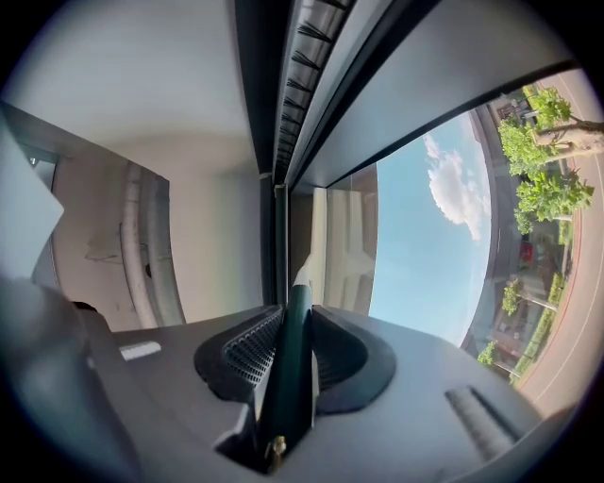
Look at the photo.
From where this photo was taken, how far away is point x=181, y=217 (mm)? roughly 309 mm
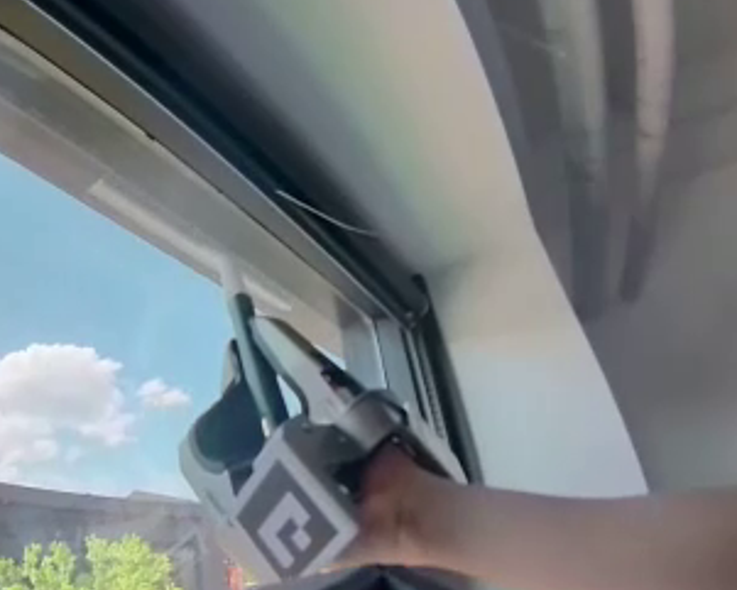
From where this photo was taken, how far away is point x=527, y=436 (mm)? roughly 557 mm
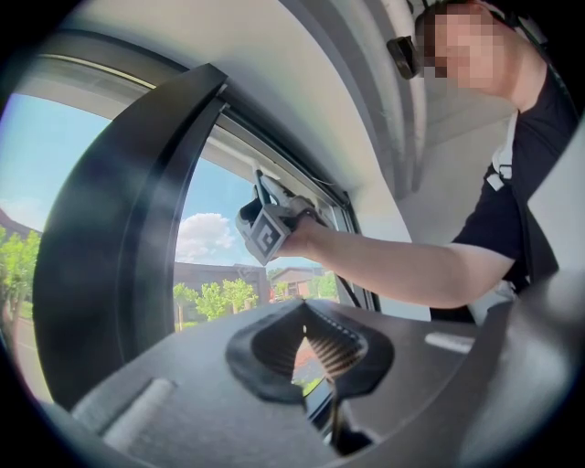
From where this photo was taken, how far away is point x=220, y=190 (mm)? roughly 370 mm
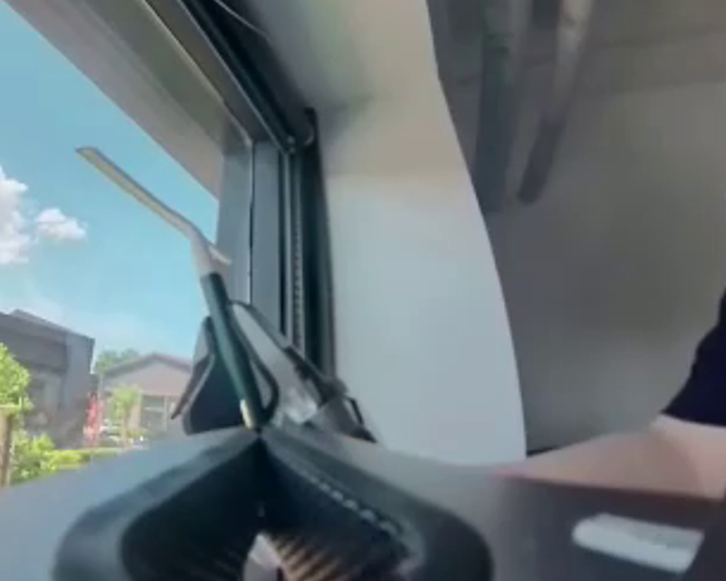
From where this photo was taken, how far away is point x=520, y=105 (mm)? roughly 1024 mm
